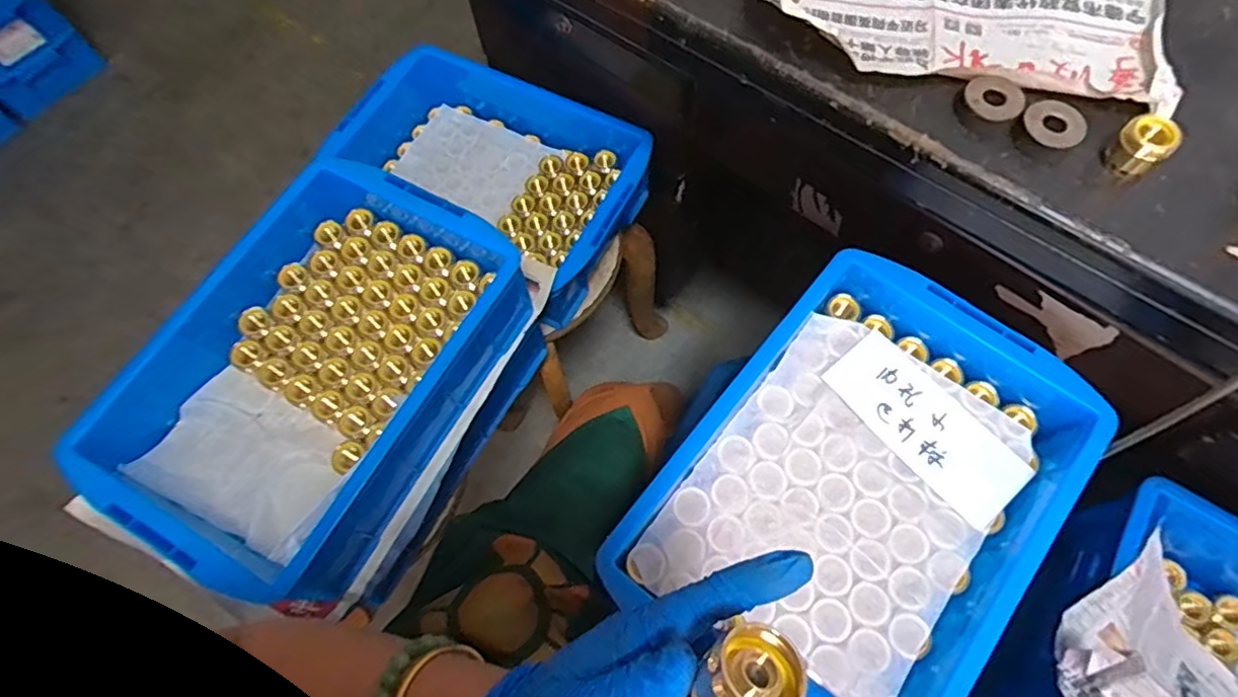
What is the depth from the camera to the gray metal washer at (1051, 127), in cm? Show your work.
Opposite edges: (1023, 123), (1087, 123)
True span across the line of sight: about 4.5 cm
Span in pixels = 1087 - 1023 = 64 px
Focal length: about 640 px
Distance = focal length * true span / span in pixels = 640 * 4.5 / 64 = 45.0 cm
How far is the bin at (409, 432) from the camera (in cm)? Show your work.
Opposite edges: (434, 203), (171, 565)
True span across the line of sight: about 41.2 cm
Span in pixels = sqrt((434 - 171)^2 + (565 - 203)^2) = 447 px
Distance = focal length * true span / span in pixels = 640 * 41.2 / 447 = 59.0 cm
